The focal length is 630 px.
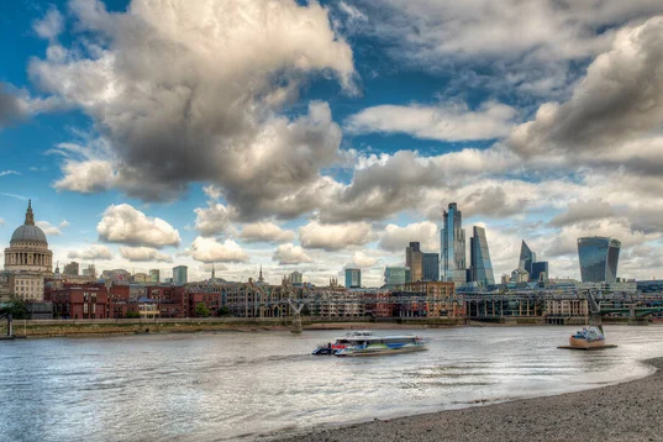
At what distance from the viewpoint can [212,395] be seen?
44539 millimetres

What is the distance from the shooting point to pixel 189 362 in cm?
7074

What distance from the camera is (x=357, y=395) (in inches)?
1736

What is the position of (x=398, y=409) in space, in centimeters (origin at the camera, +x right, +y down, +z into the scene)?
(400, 1133, 3783)

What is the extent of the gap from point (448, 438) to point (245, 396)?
2069 cm

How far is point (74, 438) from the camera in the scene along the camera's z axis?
31152mm

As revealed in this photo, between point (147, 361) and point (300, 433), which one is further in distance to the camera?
point (147, 361)

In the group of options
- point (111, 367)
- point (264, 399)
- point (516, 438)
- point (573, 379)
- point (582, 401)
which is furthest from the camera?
point (111, 367)

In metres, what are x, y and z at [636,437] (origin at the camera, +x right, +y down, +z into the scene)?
(12.09, 8.60, 25.16)

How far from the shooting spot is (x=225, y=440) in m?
29.9

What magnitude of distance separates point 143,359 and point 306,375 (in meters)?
25.7

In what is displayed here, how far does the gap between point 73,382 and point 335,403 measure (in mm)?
25010

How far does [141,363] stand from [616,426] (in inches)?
2110

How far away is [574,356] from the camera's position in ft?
255

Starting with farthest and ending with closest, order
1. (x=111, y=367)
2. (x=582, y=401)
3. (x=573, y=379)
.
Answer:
(x=111, y=367) > (x=573, y=379) > (x=582, y=401)

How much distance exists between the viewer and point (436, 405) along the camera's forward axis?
128 ft

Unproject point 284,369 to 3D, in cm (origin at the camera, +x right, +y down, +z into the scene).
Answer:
(-471, 1494, 6289)

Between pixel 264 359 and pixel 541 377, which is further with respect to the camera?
pixel 264 359

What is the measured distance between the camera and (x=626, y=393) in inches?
1517

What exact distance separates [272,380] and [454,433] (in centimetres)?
2773

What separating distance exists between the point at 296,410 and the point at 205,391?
1118 centimetres

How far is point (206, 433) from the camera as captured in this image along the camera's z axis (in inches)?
1244
